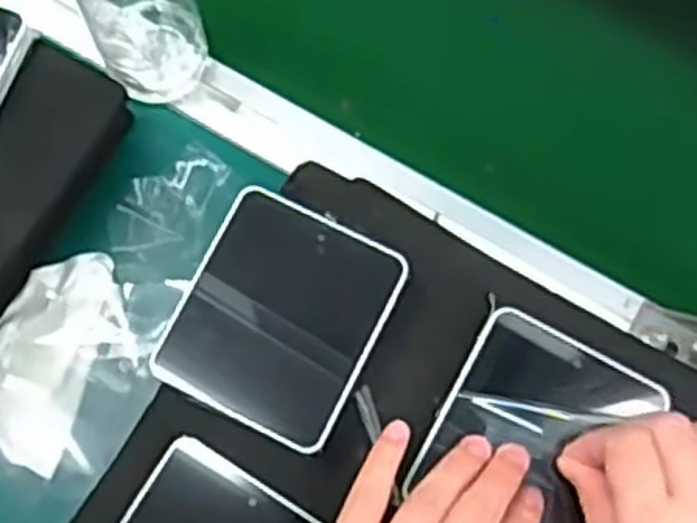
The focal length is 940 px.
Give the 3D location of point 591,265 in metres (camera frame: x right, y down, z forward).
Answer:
(0.147, 0.002, 0.582)

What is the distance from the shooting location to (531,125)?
594 mm

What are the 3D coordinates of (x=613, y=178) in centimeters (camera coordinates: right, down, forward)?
(16.3, -5.1, 59.2)

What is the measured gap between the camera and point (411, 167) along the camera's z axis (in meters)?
0.591

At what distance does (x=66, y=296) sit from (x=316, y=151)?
17.5 cm

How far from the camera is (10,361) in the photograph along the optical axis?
0.540m

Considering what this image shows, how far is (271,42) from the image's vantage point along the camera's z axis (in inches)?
23.39

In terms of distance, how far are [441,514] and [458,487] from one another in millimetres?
17

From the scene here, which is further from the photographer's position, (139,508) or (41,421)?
(41,421)

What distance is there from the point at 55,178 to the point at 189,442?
184mm

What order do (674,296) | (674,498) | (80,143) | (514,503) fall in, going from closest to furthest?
1. (674,498)
2. (514,503)
3. (80,143)
4. (674,296)

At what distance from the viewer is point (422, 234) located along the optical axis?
1.498ft

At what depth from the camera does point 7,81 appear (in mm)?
508

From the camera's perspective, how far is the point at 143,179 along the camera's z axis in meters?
0.570

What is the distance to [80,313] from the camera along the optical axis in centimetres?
54.7

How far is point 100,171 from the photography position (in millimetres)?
568

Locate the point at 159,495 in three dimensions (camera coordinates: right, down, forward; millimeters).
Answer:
(-81, 101, 401)

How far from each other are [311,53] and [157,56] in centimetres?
9.6

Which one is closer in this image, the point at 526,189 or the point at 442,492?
the point at 442,492

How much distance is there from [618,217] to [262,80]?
0.236m

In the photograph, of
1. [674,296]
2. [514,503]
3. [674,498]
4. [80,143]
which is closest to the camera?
[674,498]

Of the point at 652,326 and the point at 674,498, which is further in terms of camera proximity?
the point at 652,326

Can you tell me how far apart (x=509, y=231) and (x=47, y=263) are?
28.0cm
